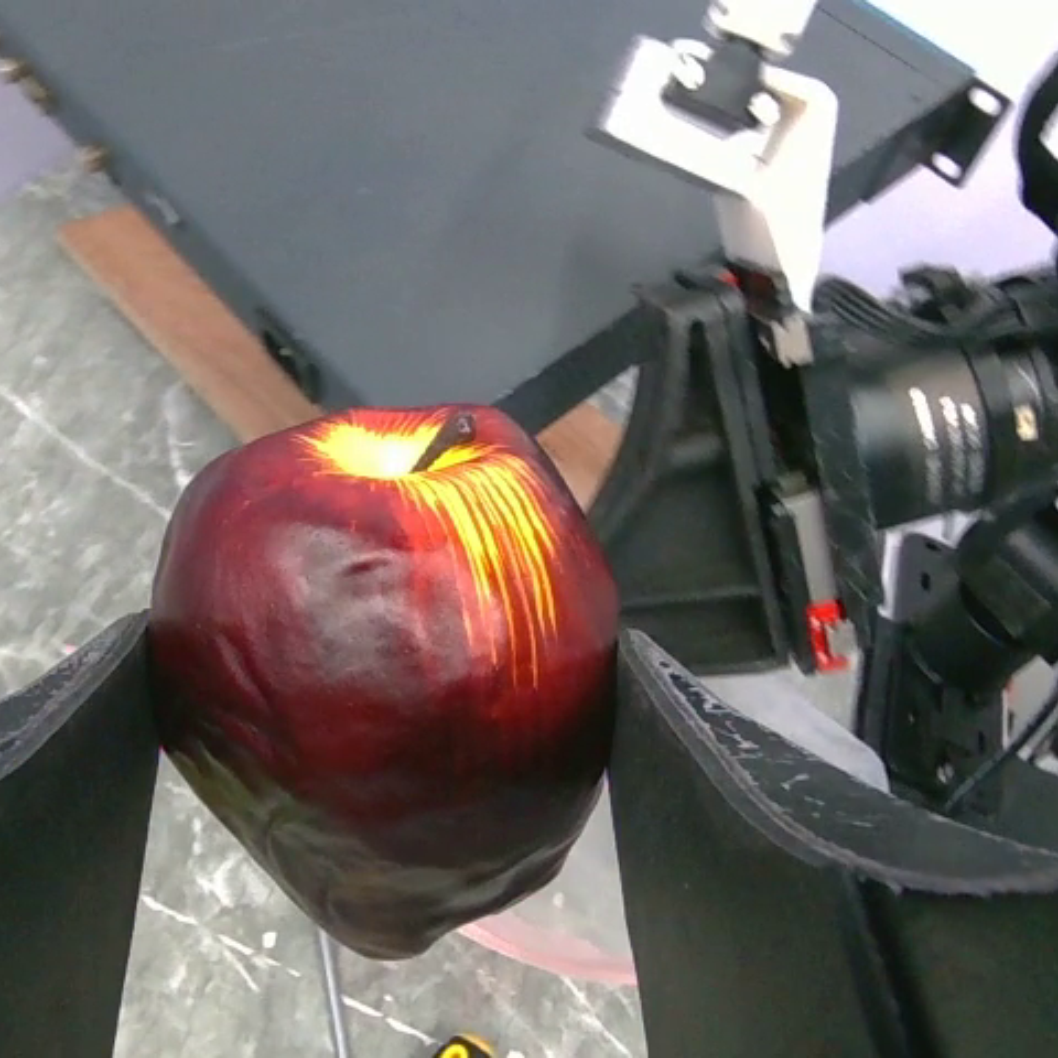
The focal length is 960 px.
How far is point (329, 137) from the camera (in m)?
0.35
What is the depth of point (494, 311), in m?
0.31
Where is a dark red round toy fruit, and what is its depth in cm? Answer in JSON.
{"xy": [386, 594], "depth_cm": 11.7}
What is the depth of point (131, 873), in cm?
11.9
